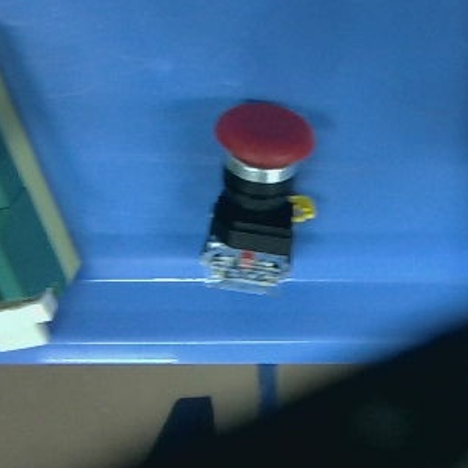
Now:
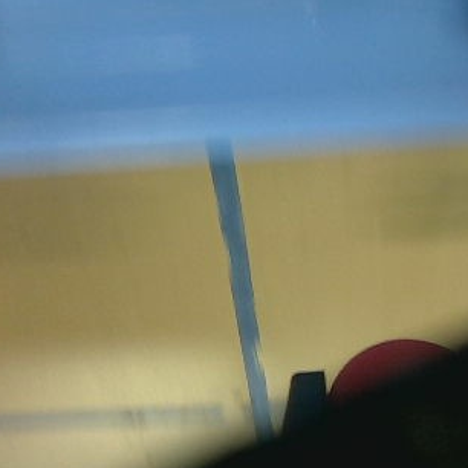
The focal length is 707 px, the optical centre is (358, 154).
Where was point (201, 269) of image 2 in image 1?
out of view
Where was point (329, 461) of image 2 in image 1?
on the gripper
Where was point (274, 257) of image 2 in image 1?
out of view
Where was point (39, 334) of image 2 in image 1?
out of view
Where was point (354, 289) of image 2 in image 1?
out of view
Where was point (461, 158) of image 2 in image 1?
out of view
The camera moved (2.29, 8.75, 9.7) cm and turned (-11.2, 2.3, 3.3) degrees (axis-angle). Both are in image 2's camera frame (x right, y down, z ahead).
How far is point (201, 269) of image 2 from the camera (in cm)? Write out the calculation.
Same point in image 1: out of view, so can't triangulate
Depth by eye ≈ 34.6 cm
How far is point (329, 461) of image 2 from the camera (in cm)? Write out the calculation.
Same point in image 1: it moves with the camera, so can't triangulate
Depth by eye ≈ 11.2 cm
